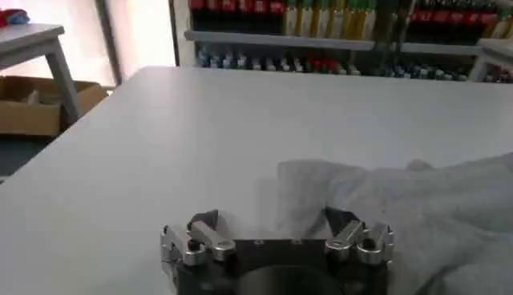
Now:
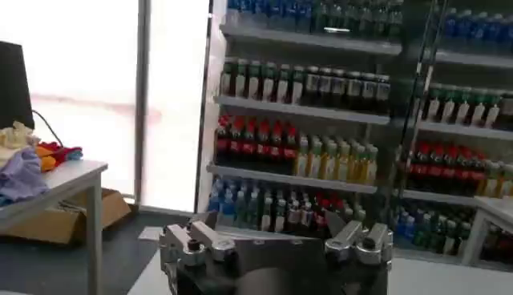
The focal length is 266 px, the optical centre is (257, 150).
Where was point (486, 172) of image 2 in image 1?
[498, 13]
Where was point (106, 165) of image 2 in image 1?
[61, 28]
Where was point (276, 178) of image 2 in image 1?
[263, 40]
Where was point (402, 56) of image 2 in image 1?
out of view
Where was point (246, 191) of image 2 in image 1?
[232, 59]
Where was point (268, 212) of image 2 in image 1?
hidden
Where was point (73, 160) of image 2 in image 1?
[18, 25]
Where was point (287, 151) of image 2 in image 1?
[273, 4]
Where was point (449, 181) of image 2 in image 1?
[454, 27]
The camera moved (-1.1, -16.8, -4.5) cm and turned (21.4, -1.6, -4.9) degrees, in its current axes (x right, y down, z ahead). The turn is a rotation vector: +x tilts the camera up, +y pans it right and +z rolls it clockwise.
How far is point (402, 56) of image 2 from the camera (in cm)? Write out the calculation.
Match in image 1: out of view, so can't triangulate
Depth ≈ 127.5 cm
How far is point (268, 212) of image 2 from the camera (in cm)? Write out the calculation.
Match in image 1: hidden, so can't triangulate
Depth ≈ 140.8 cm
